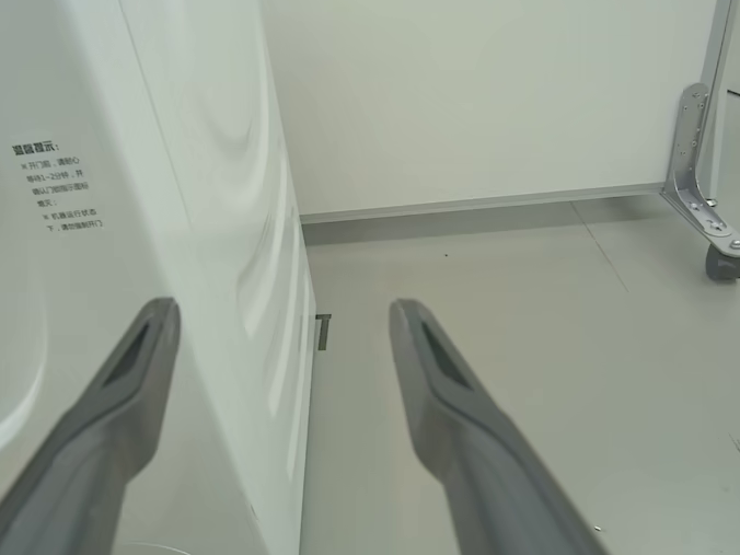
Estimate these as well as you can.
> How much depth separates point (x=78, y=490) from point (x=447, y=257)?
Around 862 millimetres.
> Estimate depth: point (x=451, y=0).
Around 737 millimetres.
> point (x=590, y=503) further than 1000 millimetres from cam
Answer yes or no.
No.
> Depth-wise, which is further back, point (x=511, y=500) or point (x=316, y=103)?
Point (x=316, y=103).
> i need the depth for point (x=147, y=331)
Around 90 millimetres.
